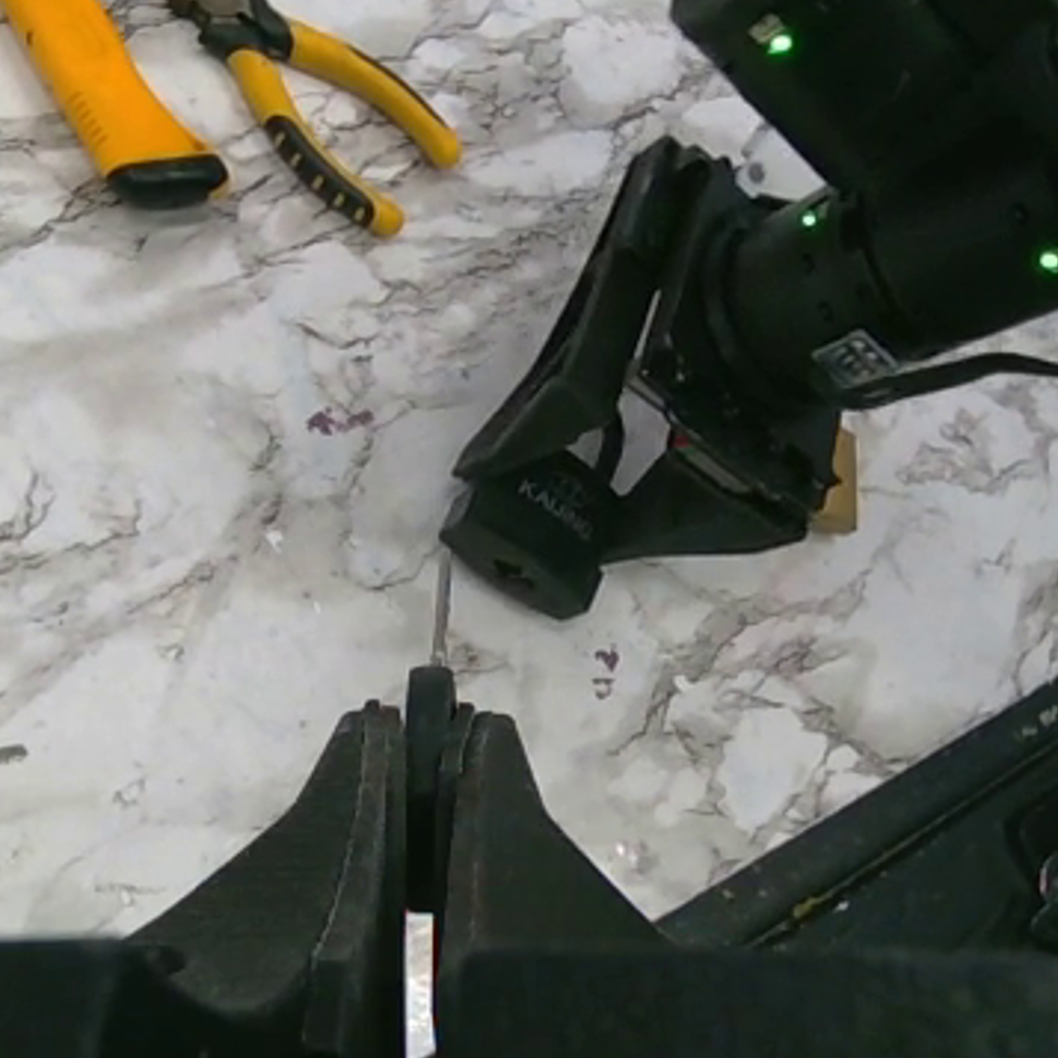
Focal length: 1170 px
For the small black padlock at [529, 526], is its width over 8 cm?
No
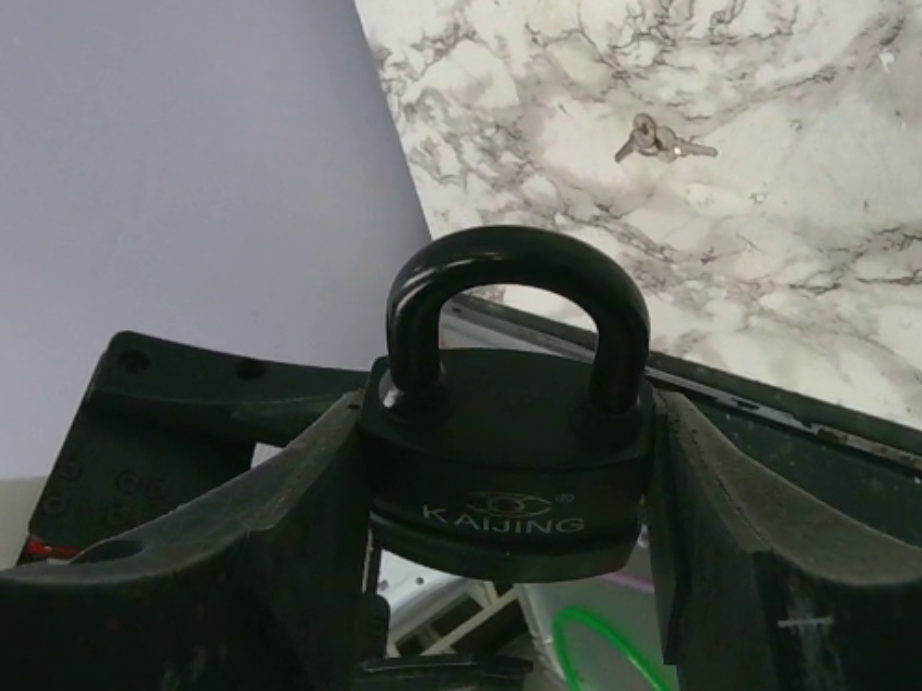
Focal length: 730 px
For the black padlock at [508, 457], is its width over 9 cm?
No
